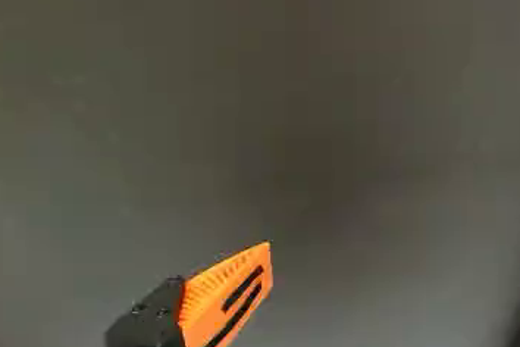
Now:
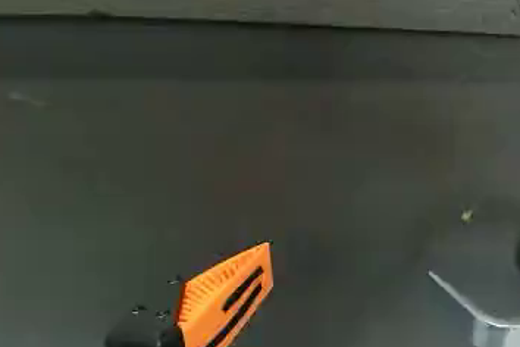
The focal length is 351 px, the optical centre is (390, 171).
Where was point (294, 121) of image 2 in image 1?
out of view
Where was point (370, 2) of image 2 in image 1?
out of view
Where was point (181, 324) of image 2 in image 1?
on the gripper
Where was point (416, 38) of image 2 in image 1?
out of view
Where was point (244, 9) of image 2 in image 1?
out of view
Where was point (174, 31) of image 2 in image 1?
out of view
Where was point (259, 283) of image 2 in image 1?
on the gripper
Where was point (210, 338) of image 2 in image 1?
on the gripper
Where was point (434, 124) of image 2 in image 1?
out of view
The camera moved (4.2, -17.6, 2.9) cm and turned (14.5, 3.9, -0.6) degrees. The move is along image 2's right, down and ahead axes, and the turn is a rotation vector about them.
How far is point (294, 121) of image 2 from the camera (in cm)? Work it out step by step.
In image 1: out of view, so can't triangulate
Depth by eye ~ 18.0 cm
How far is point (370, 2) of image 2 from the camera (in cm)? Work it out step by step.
In image 1: out of view, so can't triangulate
Depth by eye ~ 15.7 cm
